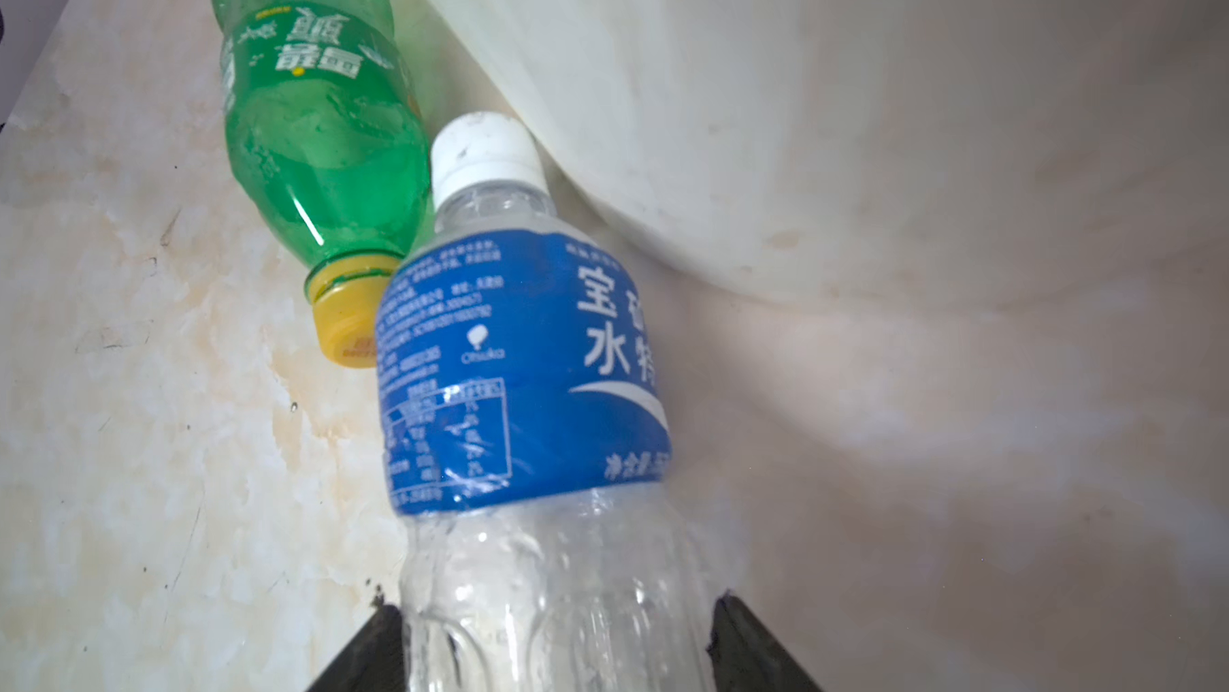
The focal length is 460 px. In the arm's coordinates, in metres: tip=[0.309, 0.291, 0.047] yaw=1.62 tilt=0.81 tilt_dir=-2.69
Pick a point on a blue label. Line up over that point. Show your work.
Blue label: at (516, 365)
Going straight down, the gripper lands at: (601, 594)
Offset right in the image ≈ 0.005 m (measured in the arm's xy plane; from this camera angle, the point appears left of the landing spot)
Offset up in the image ≈ 0.045 m
Image right, in the arm's axes = (cos(yaw), sin(yaw)) = (cos(1.62), sin(1.62)) = (-0.049, 0.999)
Image up, in the arm's axes = (-sin(yaw), cos(yaw)) = (-0.999, -0.049)
Move = offset right × image right + offset up × image up = 0.005 × (-0.049, 0.999) + 0.045 × (-0.999, -0.049) = (-0.045, 0.003) m
Target = tip + move = (0.309, 0.291) + (-0.045, 0.003) = (0.264, 0.294) m
Length of the move = √((-0.045)² + 0.003²) = 0.045 m
Already lined up (within 0.02 m)? 0.045 ≥ 0.02, so no
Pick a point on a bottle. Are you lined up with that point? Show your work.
Bottle: at (326, 138)
Going straight down, the gripper lands at: (601, 594)
Offset right in the image ≈ -0.059 m
Offset up in the image ≈ 0.114 m
Image right, in the arm's axes = (cos(yaw), sin(yaw)) = (cos(1.62), sin(1.62)) = (-0.049, 0.999)
Image up, in the arm's axes = (-sin(yaw), cos(yaw)) = (-0.999, -0.049)
Move = offset right × image right + offset up × image up = -0.059 × (-0.049, 0.999) + 0.114 × (-0.999, -0.049) = (-0.111, -0.065) m
Target = tip + move = (0.309, 0.291) + (-0.111, -0.065) = (0.198, 0.226) m
Length of the move = √((-0.111)² + (-0.065)²) = 0.129 m
Lined up (within 0.02 m)? 0.129 ≥ 0.02, so no
